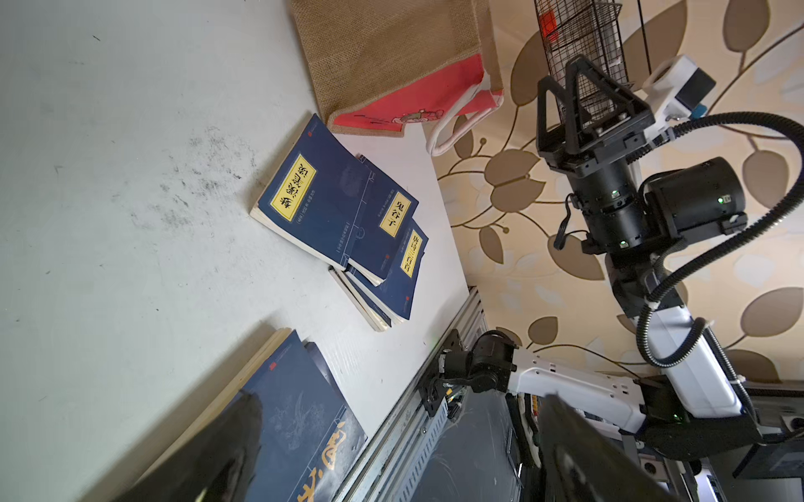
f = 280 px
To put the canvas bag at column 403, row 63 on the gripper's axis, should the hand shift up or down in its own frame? up
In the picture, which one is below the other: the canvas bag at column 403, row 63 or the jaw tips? The jaw tips.
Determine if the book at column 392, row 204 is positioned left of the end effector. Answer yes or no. Yes.
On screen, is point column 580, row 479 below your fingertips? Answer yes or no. Yes.
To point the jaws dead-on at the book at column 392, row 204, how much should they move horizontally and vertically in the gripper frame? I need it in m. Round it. 0.01 left and 0.06 down
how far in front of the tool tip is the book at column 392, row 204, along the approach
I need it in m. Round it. 0.39
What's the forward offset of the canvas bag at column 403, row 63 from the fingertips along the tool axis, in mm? 361
